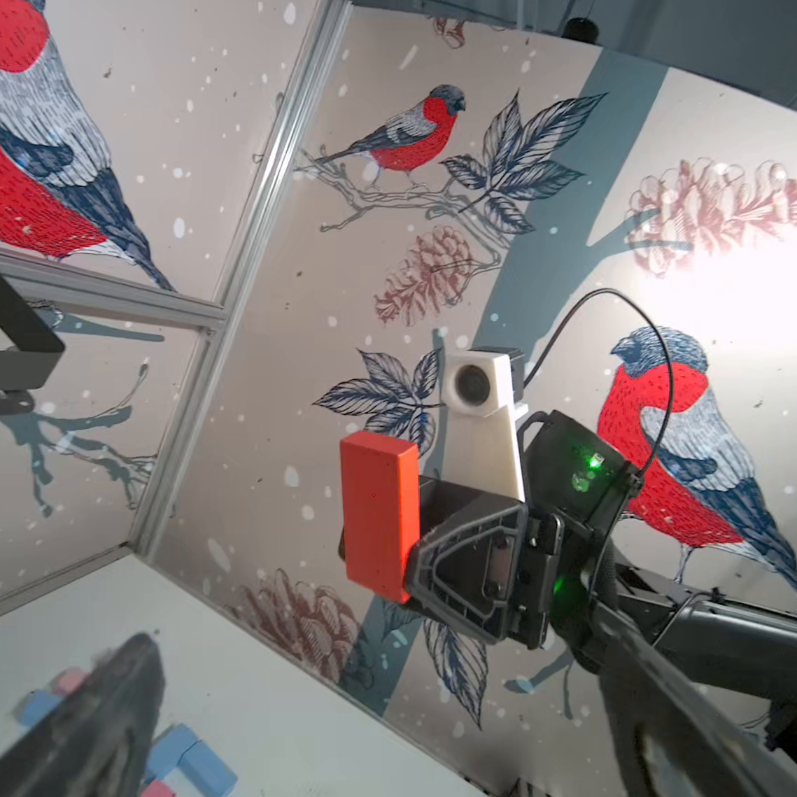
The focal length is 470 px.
How far does the arm still need to advance before the fingertips are even with the small matte red block near 379,462? Answer: 3.5 in
